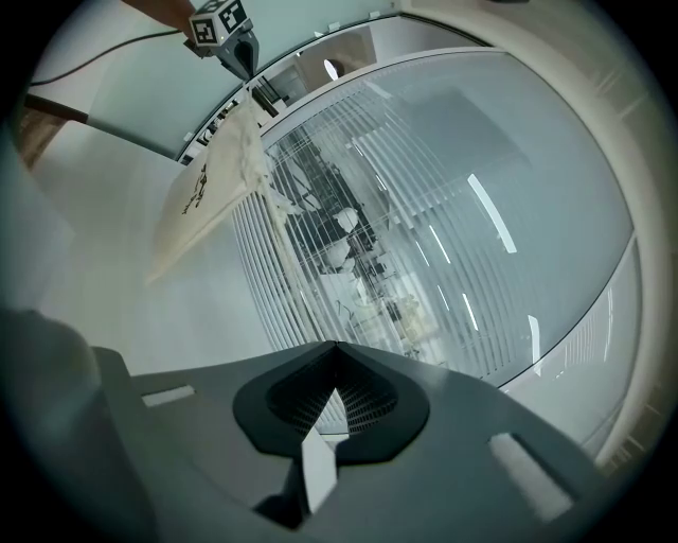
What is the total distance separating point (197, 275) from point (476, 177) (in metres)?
0.730

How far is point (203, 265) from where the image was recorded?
12.61 inches

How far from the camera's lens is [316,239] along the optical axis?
1.409 ft

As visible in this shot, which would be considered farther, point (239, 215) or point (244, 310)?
point (239, 215)

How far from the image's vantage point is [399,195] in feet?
1.226

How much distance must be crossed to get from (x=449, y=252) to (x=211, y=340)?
0.566 meters

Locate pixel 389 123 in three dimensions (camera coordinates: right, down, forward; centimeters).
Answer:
(14.9, -44.0, 37.4)

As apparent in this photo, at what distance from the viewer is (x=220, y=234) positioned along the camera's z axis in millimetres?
402

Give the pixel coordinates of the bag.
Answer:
(212, 202)

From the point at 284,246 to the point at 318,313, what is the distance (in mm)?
212

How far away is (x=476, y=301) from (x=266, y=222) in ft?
2.016

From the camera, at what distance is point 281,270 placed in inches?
17.35

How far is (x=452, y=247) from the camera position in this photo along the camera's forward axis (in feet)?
1.090

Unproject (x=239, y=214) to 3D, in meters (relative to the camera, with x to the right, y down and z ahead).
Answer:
(-0.339, -0.183, 0.476)

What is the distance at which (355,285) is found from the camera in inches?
15.61

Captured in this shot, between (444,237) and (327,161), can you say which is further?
(327,161)

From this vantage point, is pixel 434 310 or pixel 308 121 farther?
pixel 308 121

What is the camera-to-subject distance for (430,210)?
1.153 feet
